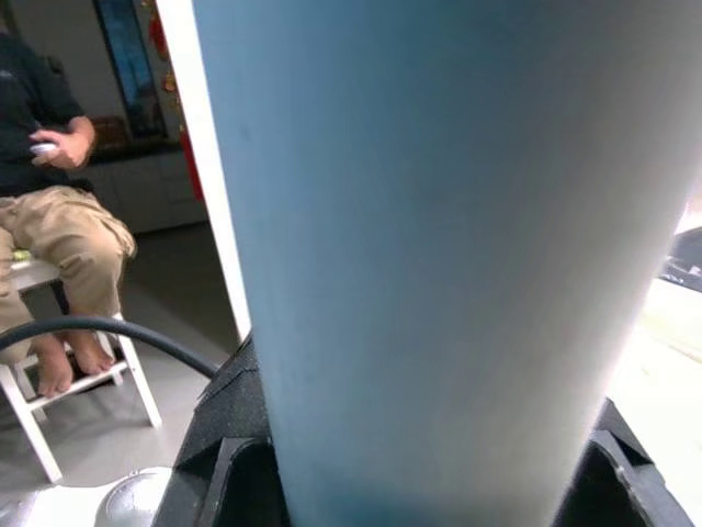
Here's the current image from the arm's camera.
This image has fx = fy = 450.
I'd like the distance from the camera to the surface at (x=354, y=310). Answer in inches. Round it.

2 inches.

How far is the surface at (x=691, y=127) from the surface at (x=423, y=240)?
a: 2 inches
b: 1 inch

b

Distance of the surface at (x=366, y=346) from the lens in inches? Round it.

2 inches.

Determine whether the surface at (x=332, y=171) is positioned at a distance of less than 3.4 inches from the camera.
a: No
b: Yes

b

